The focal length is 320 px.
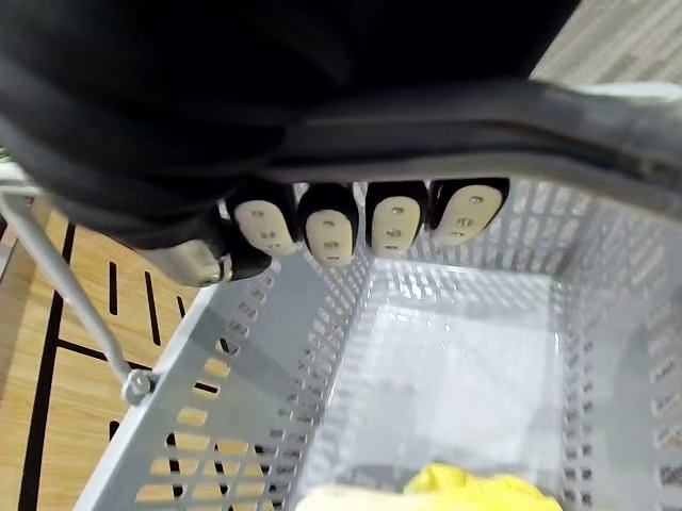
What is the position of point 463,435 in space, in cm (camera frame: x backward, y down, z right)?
(-29.8, 15.6, 12.1)

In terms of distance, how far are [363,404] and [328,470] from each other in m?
0.068

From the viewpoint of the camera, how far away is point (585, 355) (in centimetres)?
25.0

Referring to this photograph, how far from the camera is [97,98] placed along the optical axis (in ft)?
0.149

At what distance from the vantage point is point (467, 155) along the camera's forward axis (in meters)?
0.061

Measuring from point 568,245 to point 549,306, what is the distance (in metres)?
0.061

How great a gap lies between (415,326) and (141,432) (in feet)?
0.857

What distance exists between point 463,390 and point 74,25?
1.128 feet

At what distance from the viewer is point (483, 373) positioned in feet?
1.003

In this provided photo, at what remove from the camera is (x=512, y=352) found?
0.996 ft

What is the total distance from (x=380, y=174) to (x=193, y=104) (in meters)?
0.037

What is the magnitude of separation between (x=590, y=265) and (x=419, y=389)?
0.184m

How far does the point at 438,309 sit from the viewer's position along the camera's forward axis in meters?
0.344

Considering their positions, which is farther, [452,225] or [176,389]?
[176,389]

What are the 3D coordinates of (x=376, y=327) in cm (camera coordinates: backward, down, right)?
(-35.2, 6.5, 4.8)

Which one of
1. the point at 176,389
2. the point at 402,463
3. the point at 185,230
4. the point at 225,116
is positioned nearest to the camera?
the point at 225,116

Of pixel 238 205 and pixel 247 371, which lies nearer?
pixel 238 205

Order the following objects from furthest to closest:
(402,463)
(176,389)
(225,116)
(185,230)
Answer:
(402,463)
(176,389)
(185,230)
(225,116)

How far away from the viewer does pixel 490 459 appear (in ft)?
0.931

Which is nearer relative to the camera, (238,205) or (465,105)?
(465,105)

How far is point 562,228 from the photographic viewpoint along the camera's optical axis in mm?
294

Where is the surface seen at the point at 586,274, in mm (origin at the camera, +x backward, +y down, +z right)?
(-278, 5, 220)

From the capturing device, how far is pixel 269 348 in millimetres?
241
